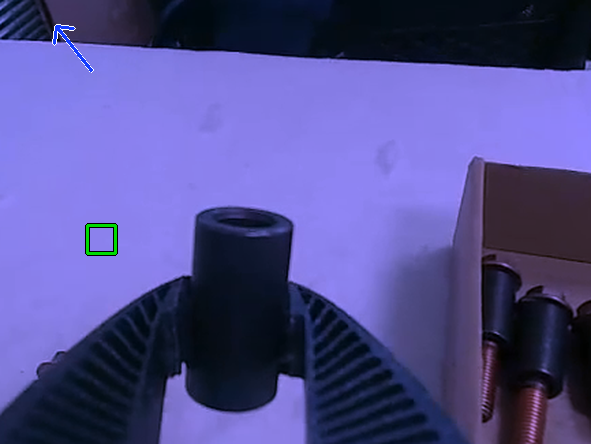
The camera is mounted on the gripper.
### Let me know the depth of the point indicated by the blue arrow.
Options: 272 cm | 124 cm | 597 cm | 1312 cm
124 cm

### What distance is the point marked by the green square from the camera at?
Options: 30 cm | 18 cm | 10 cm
30 cm

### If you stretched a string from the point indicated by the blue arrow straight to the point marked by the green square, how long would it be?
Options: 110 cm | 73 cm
110 cm

